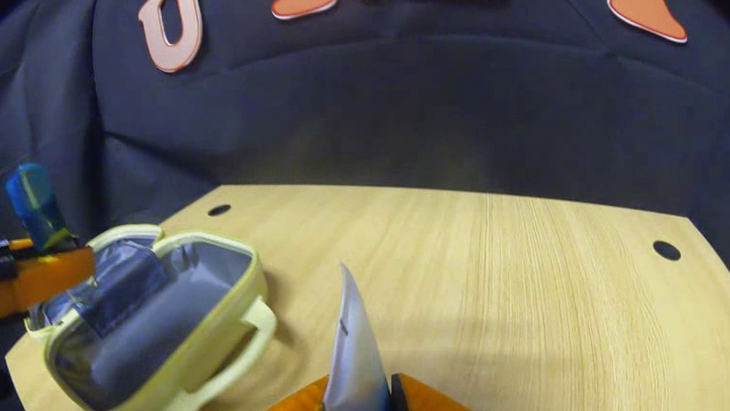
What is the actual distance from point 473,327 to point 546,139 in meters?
0.367

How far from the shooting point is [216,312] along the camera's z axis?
0.791ft

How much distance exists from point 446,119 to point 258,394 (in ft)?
1.622

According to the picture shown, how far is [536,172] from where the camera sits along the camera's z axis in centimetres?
48.9

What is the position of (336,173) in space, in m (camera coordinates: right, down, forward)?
(-0.055, -0.074, 0.631)

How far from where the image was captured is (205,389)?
0.193 meters

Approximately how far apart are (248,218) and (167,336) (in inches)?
12.12

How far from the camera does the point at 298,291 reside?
35.7 centimetres

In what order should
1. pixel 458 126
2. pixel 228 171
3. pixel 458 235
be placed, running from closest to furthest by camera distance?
pixel 458 235 → pixel 458 126 → pixel 228 171

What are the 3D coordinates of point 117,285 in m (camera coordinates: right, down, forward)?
(-0.319, 0.096, 0.302)

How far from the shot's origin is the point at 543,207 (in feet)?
1.487

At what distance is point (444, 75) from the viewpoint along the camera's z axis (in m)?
0.439

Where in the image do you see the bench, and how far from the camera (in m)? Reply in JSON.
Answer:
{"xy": [510, 292], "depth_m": 0.302}

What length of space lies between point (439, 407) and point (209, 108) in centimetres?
70.7

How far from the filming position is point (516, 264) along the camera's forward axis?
341mm

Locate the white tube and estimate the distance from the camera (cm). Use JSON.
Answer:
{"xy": [353, 350], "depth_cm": 10.3}

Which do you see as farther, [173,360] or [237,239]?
[237,239]

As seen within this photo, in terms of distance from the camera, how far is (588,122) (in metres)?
0.397

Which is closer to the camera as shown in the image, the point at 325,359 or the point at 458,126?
the point at 325,359
